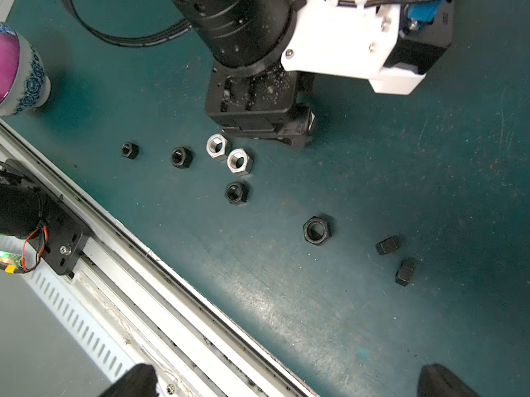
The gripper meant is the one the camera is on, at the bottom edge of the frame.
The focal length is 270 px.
Along the approach axis only, how far from the fingertips to the nuts at (317, 230) (cm)?
17.4

Is the closest approach of the TCP's axis to the nuts at (317, 230) within 2 cm?
No

